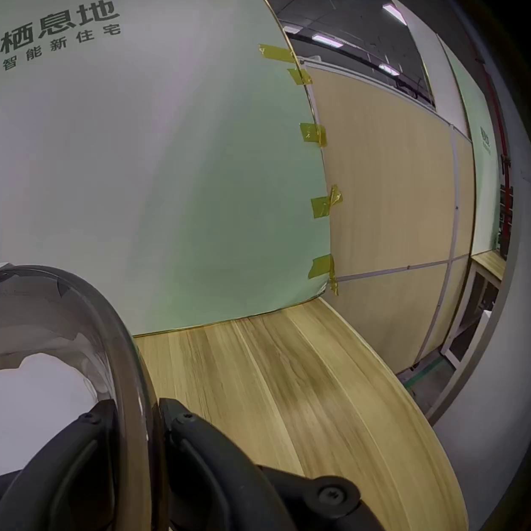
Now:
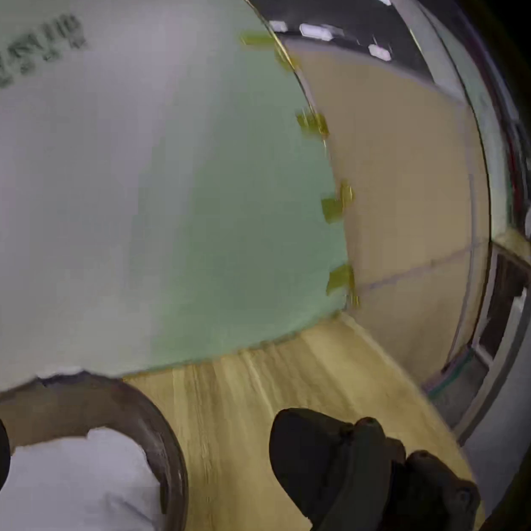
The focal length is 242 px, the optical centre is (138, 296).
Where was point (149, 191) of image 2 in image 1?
[164, 169]
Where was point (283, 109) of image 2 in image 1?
[290, 113]
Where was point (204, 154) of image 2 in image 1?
[216, 144]
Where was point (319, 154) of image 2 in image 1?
[316, 158]
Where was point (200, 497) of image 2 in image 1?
hidden
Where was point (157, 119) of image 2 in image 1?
[179, 106]
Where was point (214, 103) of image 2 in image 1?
[230, 99]
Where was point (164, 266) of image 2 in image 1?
[170, 238]
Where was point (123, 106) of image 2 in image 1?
[148, 90]
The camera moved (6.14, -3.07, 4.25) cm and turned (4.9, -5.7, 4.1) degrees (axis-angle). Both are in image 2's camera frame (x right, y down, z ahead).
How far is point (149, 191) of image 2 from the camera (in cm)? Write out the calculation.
Same point in image 1: (164, 169)
Lens distortion: too large to triangulate
Depth by eye ≈ 43.0 cm
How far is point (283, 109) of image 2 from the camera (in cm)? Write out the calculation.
Same point in image 1: (290, 113)
Lens distortion: too large to triangulate
Depth by eye ≈ 34.4 cm
